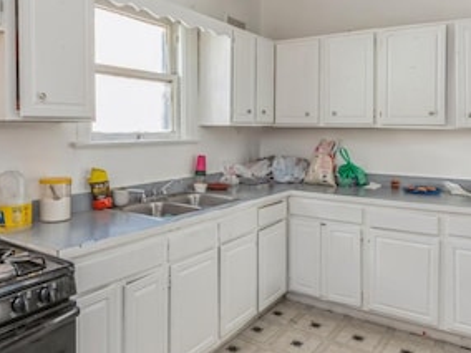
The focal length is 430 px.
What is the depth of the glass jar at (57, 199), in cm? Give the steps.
Edges: (55, 176), (55, 222)
Actual size ~ 23.4 cm
Apparent size = 222 - 176 = 46 px
Distance from the camera = focal length * actual size / apparent size = 430 * 23.4 / 46 = 218.7 cm
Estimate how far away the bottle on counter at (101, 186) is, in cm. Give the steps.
Edges: (95, 167), (103, 209)
Actual size ~ 25.4 cm
Apparent size = sqrt((103 - 95)**2 + (209 - 167)**2) = 43 px
Distance from the camera = focal length * actual size / apparent size = 430 * 25.4 / 43 = 254.0 cm
